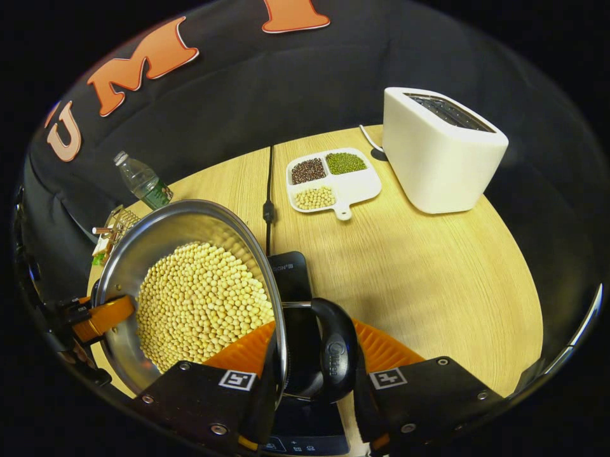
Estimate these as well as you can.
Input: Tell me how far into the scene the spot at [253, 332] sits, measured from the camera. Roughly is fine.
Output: 11 centimeters
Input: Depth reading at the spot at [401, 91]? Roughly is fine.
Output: 22 centimeters
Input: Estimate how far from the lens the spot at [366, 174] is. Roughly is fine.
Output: 33 centimeters
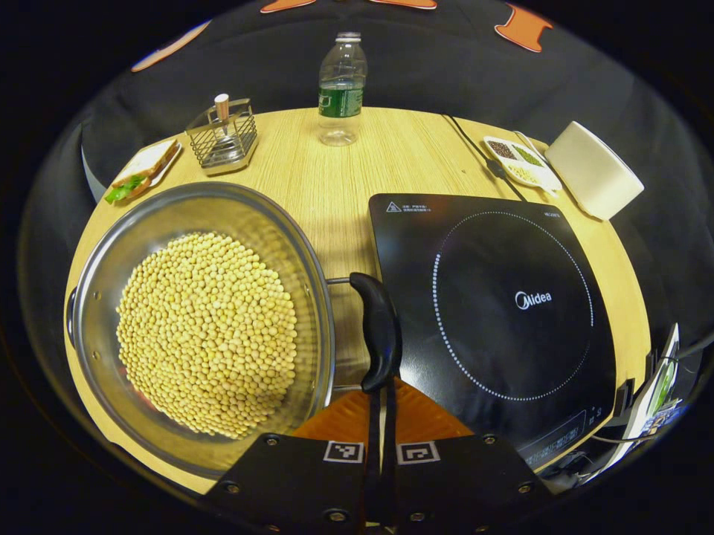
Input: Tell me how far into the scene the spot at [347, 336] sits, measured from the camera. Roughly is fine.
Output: 18 centimeters
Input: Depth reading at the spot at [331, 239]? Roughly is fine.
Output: 22 centimeters
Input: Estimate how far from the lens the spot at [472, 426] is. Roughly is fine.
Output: 11 centimeters
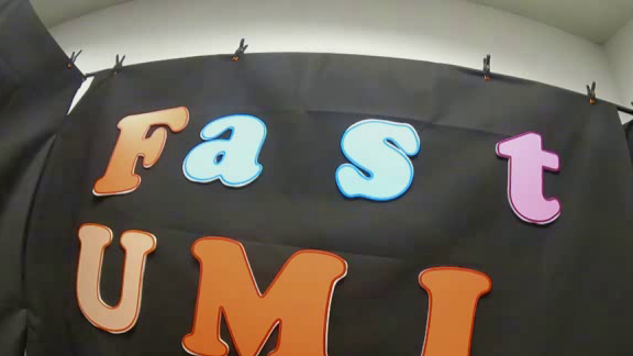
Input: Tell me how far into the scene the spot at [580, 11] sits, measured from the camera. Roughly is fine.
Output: 138 centimeters
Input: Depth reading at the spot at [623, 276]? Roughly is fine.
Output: 58 centimeters
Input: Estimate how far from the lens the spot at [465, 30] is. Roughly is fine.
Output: 161 centimeters
